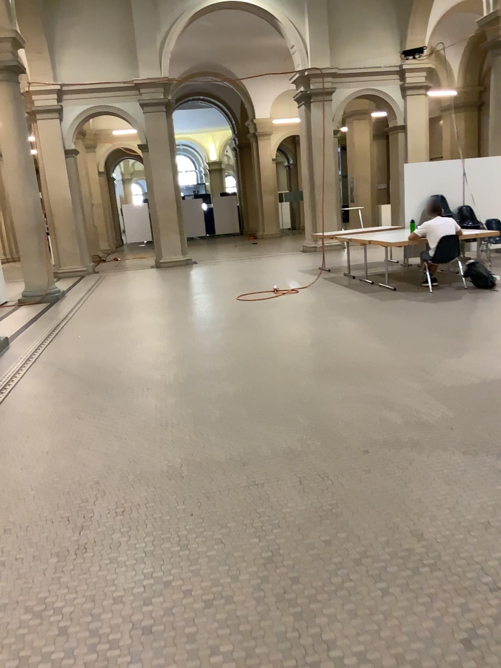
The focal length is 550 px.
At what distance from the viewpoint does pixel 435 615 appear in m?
1.97

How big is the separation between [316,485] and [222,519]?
548mm

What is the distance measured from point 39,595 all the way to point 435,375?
10.6 ft

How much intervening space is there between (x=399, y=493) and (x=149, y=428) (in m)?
1.83

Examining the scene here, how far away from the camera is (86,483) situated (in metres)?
3.18

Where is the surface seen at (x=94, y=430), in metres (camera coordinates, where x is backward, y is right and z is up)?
(-3.94, -1.10, -0.74)

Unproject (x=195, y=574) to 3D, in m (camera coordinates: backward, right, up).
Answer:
(-2.31, -0.22, -1.03)

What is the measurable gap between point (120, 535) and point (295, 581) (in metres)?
0.90

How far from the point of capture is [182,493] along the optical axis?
9.73 feet

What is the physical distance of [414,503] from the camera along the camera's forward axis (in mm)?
2678

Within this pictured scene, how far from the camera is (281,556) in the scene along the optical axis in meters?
2.38

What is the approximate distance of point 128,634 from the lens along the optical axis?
6.62ft

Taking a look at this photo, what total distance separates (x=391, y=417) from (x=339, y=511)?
1.19 meters

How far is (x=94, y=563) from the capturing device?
2.43m

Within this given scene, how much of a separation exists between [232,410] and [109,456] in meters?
0.98

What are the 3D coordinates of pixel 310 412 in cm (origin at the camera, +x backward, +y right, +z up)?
(-391, 43, -60)

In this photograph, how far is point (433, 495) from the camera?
107 inches

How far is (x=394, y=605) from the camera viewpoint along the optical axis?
2041mm
